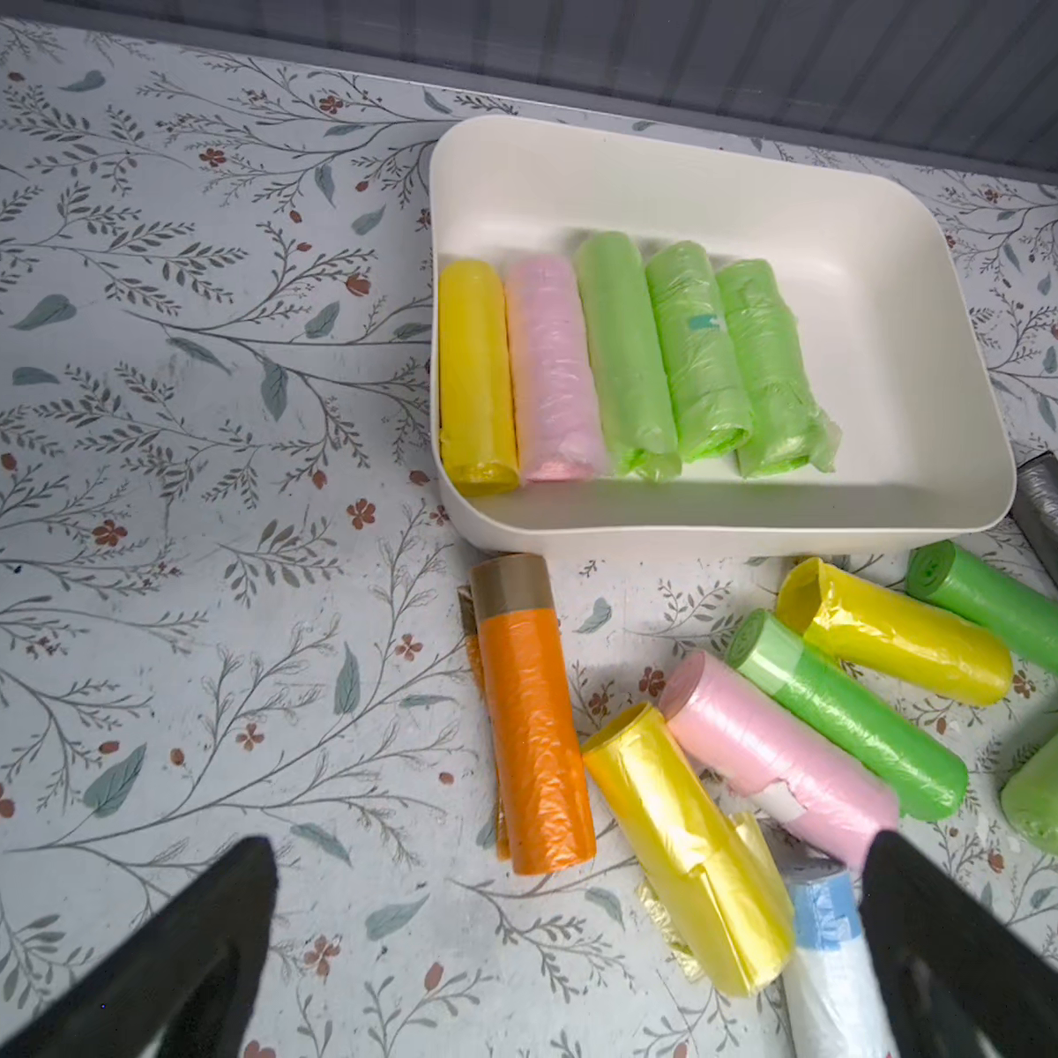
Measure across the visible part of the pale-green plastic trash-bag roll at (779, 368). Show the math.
Real size: about 13.9 cm
Edges: (768, 263), (791, 469)
Size in the image = sqrt((791 - 768)^2 + (469 - 263)^2) = 207 px
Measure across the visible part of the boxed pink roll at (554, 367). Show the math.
Real size: about 4.6 cm
Edges: (513, 372), (589, 364)
Size in the image = sqrt((589 - 513)^2 + (372 - 364)^2) = 76 px
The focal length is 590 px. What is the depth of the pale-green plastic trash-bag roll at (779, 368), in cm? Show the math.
Depth = focal length * real size / size in the image = 590 * 13.9 / 207 = 39.6 cm
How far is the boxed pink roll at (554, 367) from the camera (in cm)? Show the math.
Depth = focal length * real size / size in the image = 590 * 4.6 / 76 = 35.7 cm
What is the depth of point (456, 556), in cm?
35.3
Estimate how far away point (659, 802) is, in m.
0.29
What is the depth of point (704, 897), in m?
0.28
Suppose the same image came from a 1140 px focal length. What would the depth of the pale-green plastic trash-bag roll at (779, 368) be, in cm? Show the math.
Depth = focal length * real size / size in the image = 1140 * 13.9 / 207 = 76.6 cm
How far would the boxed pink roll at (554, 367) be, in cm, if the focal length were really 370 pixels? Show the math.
Depth = focal length * real size / size in the image = 370 * 4.6 / 76 = 22.4 cm
